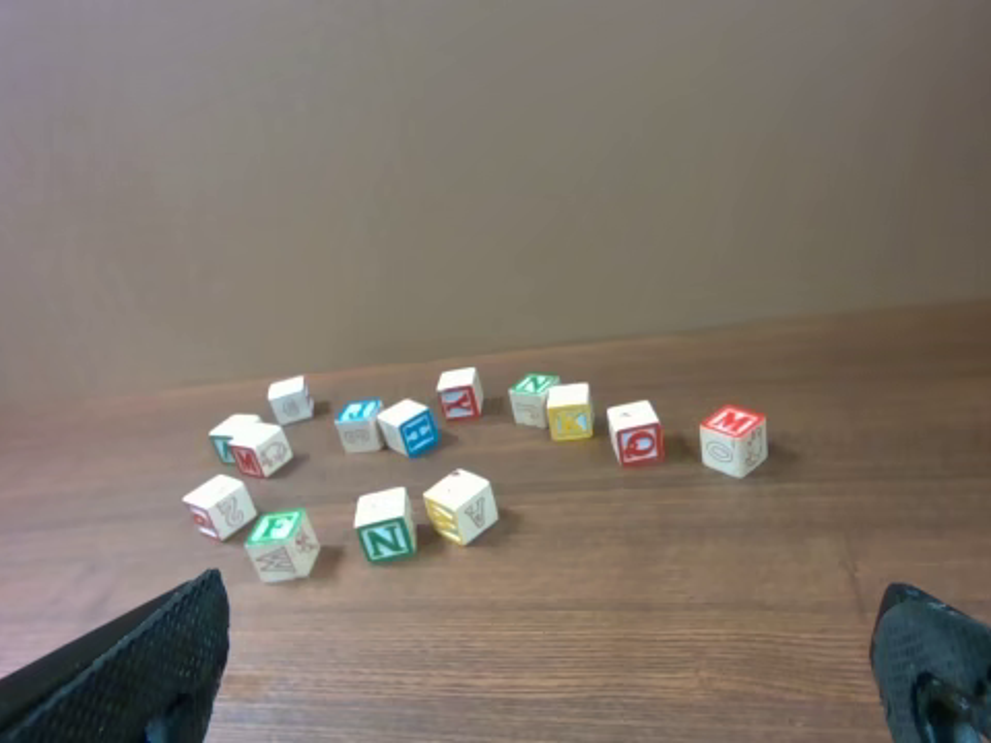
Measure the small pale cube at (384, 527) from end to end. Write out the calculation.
Physical span ≈ 4.0 cm
Opposite edges: (377, 494), (392, 560)
Span in pixels = √((392 − 377)² + (560 − 494)²) = 68 px
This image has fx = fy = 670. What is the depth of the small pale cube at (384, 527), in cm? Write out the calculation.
Depth = focal length × physical span ÷ span in pixels = 670 × 4.0 ÷ 68 = 39.4 cm
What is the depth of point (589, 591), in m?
0.346
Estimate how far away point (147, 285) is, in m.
0.668
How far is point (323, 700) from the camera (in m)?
0.314
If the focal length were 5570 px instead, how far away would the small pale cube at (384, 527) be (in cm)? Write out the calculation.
Depth = focal length × physical span ÷ span in pixels = 5570 × 4.0 ÷ 68 = 327.6 cm
